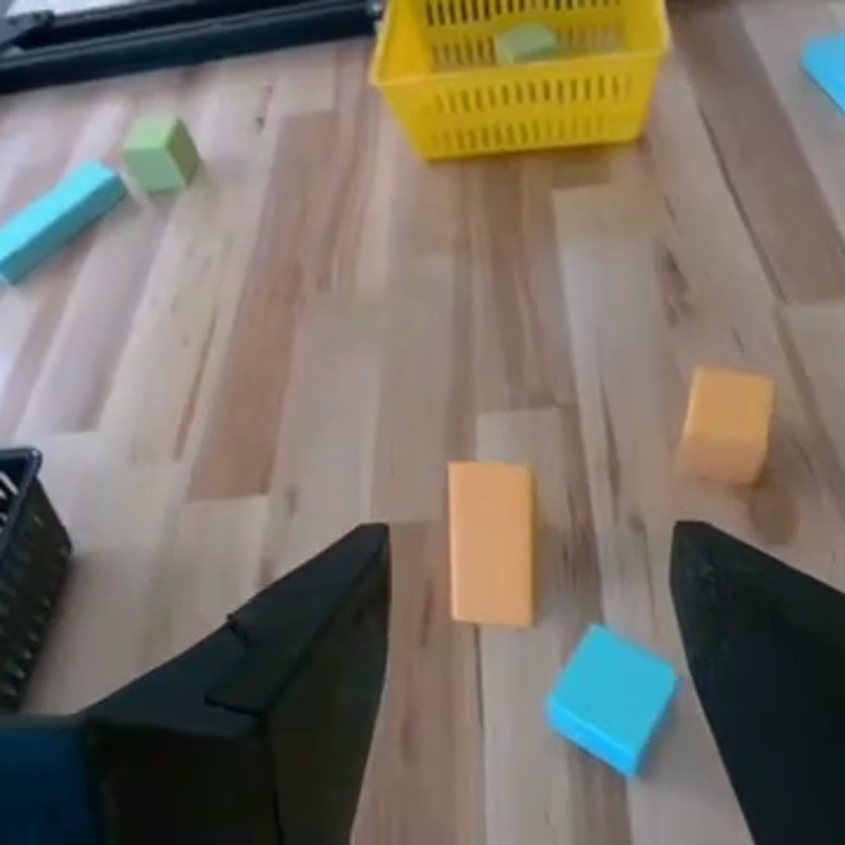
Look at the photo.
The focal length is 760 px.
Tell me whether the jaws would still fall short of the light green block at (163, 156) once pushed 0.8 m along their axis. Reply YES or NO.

NO

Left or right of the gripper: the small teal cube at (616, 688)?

right

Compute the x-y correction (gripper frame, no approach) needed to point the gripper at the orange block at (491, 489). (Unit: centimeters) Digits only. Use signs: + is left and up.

(0.4, -5.2)

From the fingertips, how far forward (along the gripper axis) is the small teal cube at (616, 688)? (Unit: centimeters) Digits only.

8.6

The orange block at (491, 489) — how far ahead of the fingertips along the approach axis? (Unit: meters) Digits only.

0.140

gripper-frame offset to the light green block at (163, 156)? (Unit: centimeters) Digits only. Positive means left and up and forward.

(19.2, 5.5, 37.1)

